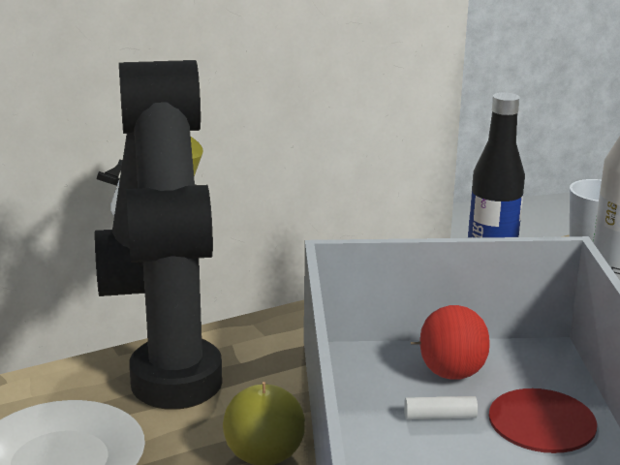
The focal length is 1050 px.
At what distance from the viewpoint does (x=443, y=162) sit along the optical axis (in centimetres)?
168.2

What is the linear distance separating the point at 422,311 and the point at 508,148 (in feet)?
0.716

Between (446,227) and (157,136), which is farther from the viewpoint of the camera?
(446,227)

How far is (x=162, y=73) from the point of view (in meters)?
1.005

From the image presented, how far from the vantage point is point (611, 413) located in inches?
39.90

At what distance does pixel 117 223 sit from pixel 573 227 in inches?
21.98

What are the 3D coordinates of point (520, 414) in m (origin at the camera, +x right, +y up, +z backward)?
(0.202, -0.174, -1.003)

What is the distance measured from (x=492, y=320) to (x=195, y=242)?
1.178 ft

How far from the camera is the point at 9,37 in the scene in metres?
1.278

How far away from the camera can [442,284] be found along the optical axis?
3.636 feet

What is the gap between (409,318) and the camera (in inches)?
44.22

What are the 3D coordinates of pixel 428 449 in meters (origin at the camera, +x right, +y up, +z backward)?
(0.108, -0.198, -0.958)

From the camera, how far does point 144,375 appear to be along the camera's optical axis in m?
1.008

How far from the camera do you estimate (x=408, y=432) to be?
98.1 cm

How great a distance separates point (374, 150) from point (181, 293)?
0.686m

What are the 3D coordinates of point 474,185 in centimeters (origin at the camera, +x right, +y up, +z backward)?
(19.1, 5.5, -121.7)

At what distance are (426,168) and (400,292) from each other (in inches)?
23.28

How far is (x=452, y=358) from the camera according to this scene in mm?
1025

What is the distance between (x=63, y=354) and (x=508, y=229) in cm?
65.8
